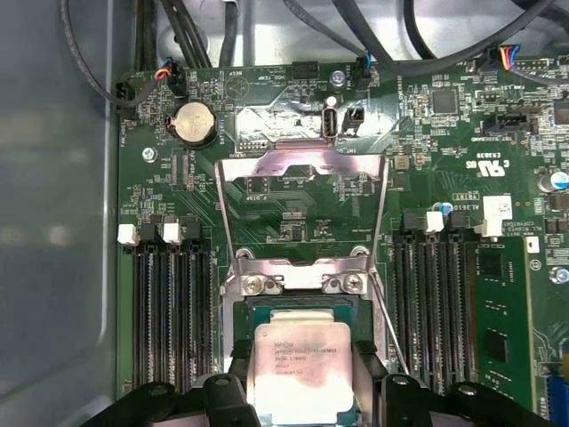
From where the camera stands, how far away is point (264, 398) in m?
0.152

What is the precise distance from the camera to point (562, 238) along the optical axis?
165 millimetres

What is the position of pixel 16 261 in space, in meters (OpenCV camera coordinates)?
(-0.087, 0.015, 0.114)

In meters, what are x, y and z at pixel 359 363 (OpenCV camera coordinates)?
(0.030, 0.057, 0.136)

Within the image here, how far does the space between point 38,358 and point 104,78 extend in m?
0.125

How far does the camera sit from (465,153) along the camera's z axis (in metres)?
0.170

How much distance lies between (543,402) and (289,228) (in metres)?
0.141

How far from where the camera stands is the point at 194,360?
0.543ft

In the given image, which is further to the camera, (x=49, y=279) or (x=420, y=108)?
(x=420, y=108)

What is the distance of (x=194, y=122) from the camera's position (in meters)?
0.170

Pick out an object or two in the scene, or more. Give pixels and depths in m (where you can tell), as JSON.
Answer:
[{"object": "small square cpu", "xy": [298, 368], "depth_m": 0.152}, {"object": "thin frame-shaped cpu cover", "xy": [293, 164]}]

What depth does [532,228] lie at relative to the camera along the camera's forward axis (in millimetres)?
166

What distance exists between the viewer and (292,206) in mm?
171

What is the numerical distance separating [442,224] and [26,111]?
164mm

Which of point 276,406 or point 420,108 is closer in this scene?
point 276,406

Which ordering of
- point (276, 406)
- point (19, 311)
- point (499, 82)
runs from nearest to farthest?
point (19, 311)
point (276, 406)
point (499, 82)

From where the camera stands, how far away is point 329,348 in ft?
0.502

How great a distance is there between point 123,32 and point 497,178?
8.05 inches
